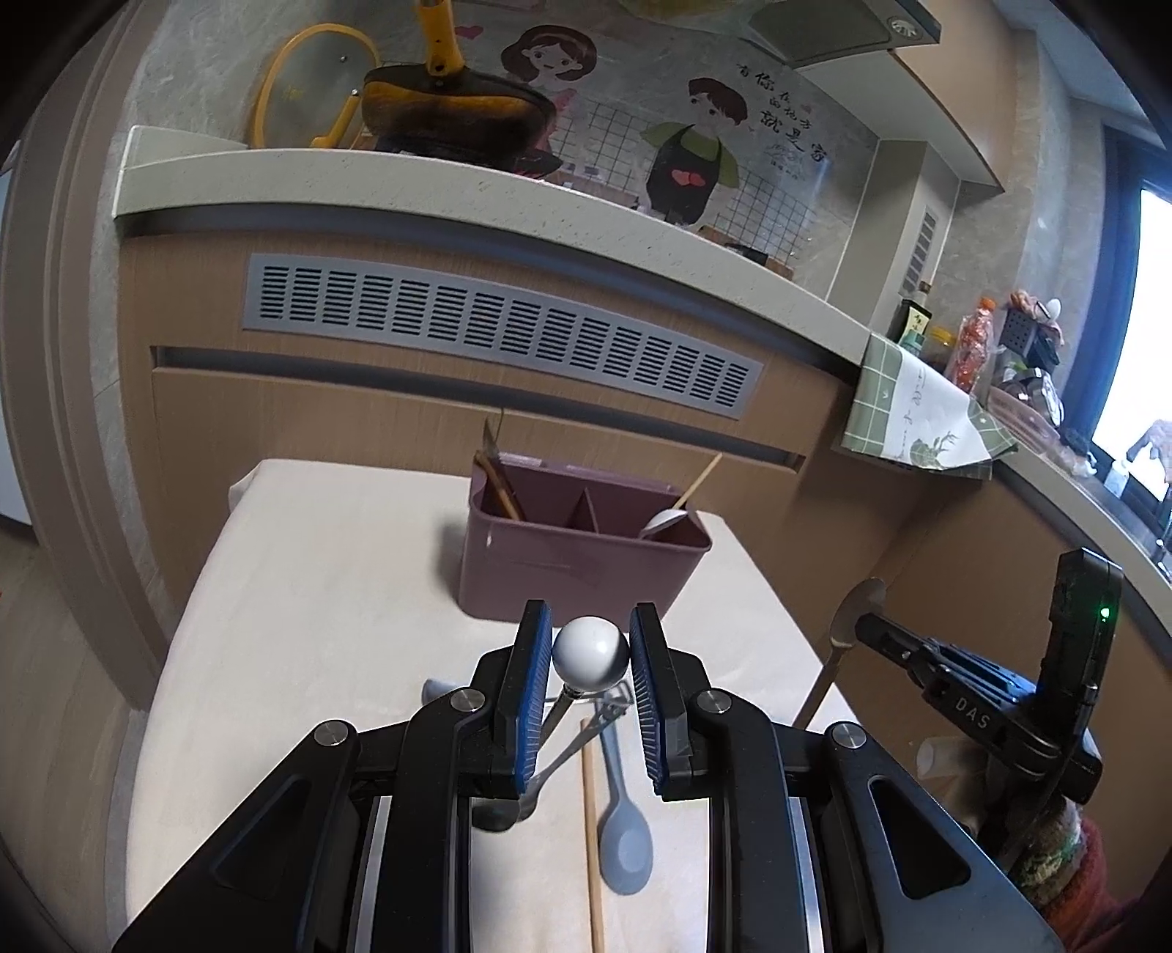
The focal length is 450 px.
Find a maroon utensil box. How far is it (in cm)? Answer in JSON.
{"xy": [576, 554], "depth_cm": 32.0}
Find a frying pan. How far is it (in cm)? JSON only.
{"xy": [437, 120], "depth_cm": 40.4}
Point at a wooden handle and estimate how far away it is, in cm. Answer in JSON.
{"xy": [587, 752], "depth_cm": 27.2}
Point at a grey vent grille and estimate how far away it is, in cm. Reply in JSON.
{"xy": [372, 303], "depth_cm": 37.2}
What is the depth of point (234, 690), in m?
0.209
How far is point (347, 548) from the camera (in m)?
0.359
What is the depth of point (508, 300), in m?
0.407
